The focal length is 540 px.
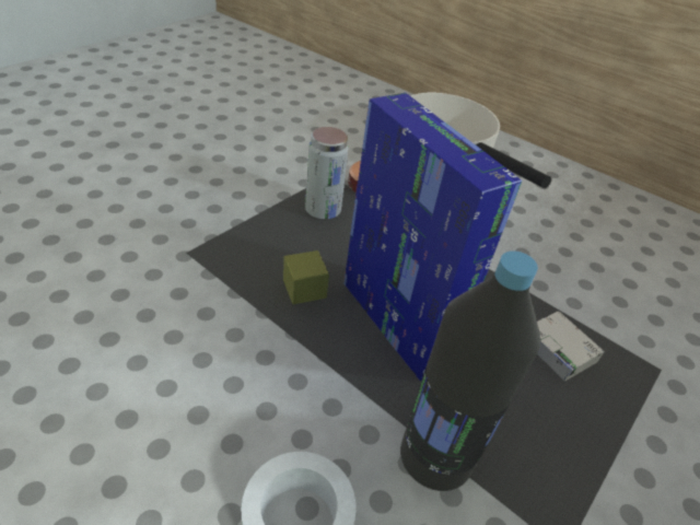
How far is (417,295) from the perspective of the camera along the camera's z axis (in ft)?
2.181

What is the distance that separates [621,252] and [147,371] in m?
0.815

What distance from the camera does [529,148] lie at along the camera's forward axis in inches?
48.13

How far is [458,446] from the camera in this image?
0.545 meters

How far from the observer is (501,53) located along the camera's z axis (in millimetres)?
1179

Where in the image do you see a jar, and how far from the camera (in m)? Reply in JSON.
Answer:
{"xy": [326, 172], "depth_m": 0.879}

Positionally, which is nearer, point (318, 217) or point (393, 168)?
point (393, 168)

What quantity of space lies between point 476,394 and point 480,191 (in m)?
0.188

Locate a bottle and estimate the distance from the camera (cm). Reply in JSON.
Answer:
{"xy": [471, 375], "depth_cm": 47.1}

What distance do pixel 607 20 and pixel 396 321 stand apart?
0.746 m

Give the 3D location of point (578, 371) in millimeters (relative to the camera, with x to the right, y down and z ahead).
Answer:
(315, 150, 749)

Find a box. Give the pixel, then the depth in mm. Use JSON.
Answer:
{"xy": [421, 222], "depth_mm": 612}

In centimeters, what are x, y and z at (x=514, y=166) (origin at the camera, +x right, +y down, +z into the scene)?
(27.5, -16.0, 90.6)

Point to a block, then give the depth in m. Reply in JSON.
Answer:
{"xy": [305, 277], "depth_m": 0.767}

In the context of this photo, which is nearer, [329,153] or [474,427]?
[474,427]

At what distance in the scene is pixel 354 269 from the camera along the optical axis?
79.1cm

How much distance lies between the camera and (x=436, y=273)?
615 mm

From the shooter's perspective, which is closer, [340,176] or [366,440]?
[366,440]

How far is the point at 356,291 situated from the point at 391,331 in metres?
0.093

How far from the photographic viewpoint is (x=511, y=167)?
0.912m

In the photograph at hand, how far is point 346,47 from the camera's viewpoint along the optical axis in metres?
1.421
